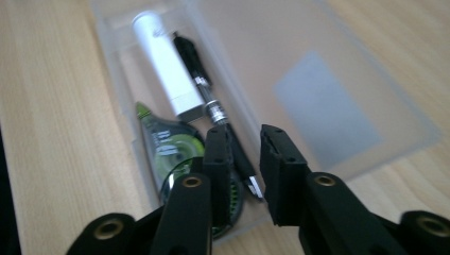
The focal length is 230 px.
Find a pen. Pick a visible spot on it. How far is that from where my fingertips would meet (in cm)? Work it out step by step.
Where the fingertips would meet: at (242, 140), depth ≈ 11.2 cm
Pen: at (185, 46), depth ≈ 17.1 cm
Forward = object depth - fingertip depth = 17.1 - 11.2 = 5.9 cm
Right of the fingertips ≈ -3.8 cm
Down from the fingertips ≈ -6.7 cm
Distance = √(forward² + right² + down²) = √(5.9² + (-3.8)² + (-6.7)²) = 9.7 cm
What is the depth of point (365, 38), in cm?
19.7
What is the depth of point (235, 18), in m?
0.207
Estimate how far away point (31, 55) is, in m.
0.191
